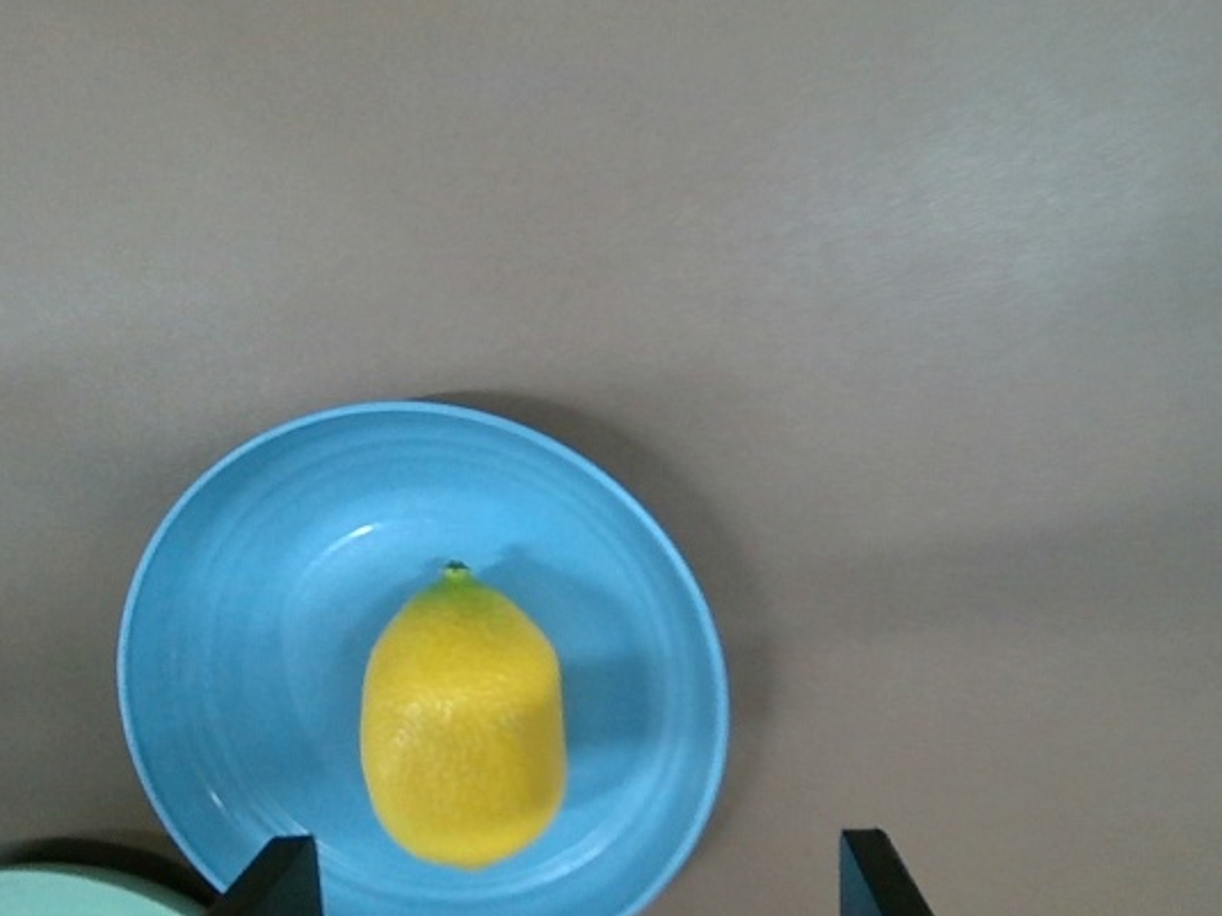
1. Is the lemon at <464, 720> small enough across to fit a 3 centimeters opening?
No
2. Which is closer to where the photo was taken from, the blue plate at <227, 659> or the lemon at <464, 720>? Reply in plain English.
The nearer to the camera, of the blue plate at <227, 659> and the lemon at <464, 720>, is the lemon.
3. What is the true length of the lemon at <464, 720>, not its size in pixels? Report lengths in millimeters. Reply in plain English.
Along its longest axis, the lemon at <464, 720> measures 89 millimeters.
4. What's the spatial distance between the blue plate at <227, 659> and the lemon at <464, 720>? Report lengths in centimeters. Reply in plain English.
The actual distance between the blue plate at <227, 659> and the lemon at <464, 720> is close to 10.5 centimeters.
